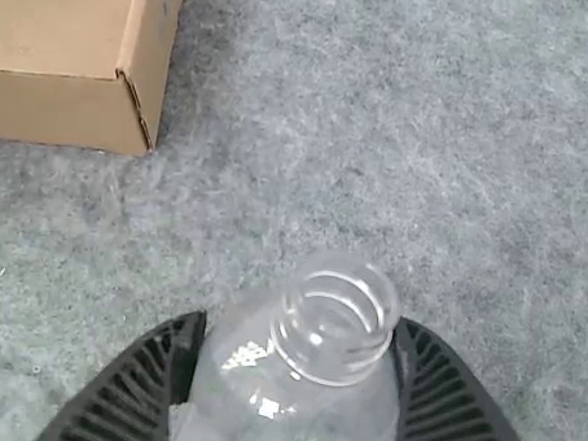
Need to know if the brown cardboard box at pixel (42, 95) is further from the camera than point (576, 234). (yes/no)
Answer:
no
What is the true 3D distance from point (576, 234) to the brown cardboard box at pixel (42, 95)? No need to be exact.
Answer:
0.19 m
Please determine how far apart point (557, 313) and point (455, 167) are. No need to be exact.
Answer:
0.06 m
Camera-to-point (455, 167) range? No need to be exact.
Answer:
0.23 m
Tell me the distance from the camera to point (425, 282). No need to be exact.
Answer:
0.21 m
Do you think point (154, 353) or point (90, 209) is closer to the camera?
Answer:
point (154, 353)
